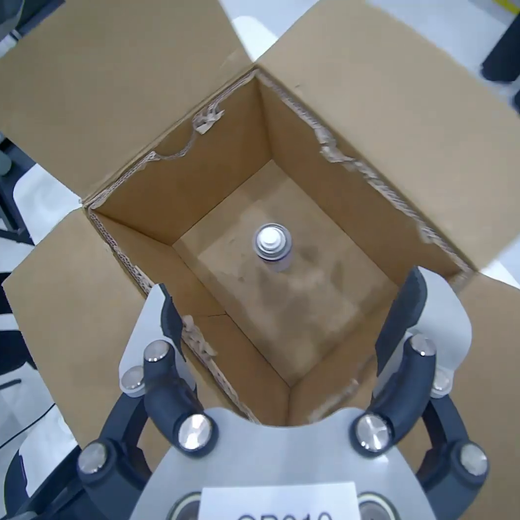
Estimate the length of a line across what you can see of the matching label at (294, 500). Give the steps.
Physical size: about 3.2 cm
Opposite edges: (201, 500), (357, 500)
Size in the image = 357 - 201 = 156 px
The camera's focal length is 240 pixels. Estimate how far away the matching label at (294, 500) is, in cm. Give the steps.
Distance from the camera = focal length * physical size / size in the image = 240 * 3.2 / 156 = 4.9 cm
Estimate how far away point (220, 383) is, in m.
0.20
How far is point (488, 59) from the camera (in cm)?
100.7
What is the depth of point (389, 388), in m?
0.07
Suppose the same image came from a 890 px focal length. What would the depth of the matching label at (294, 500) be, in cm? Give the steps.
Distance from the camera = focal length * physical size / size in the image = 890 * 3.2 / 156 = 18.3 cm
